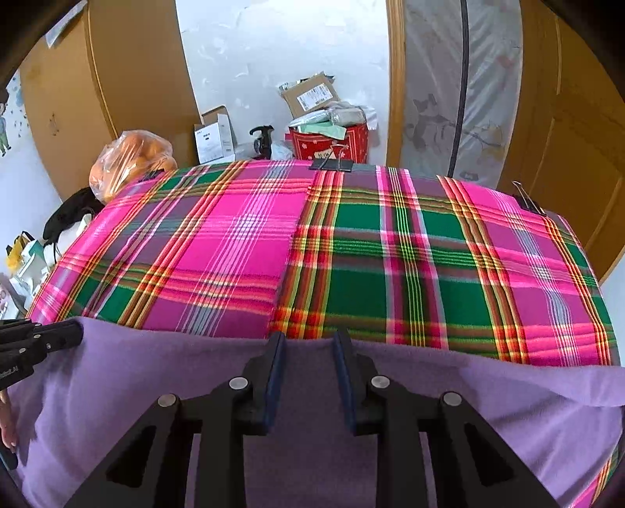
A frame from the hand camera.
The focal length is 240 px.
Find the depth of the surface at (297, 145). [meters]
0.844 meters.
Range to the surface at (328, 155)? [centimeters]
81.4 centimeters.
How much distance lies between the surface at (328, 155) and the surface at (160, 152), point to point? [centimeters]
58.2 centimeters.
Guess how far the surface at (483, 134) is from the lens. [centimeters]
97.1 centimeters.
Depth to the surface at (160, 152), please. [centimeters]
51.0 centimeters.
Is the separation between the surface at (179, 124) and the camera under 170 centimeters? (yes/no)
Yes.
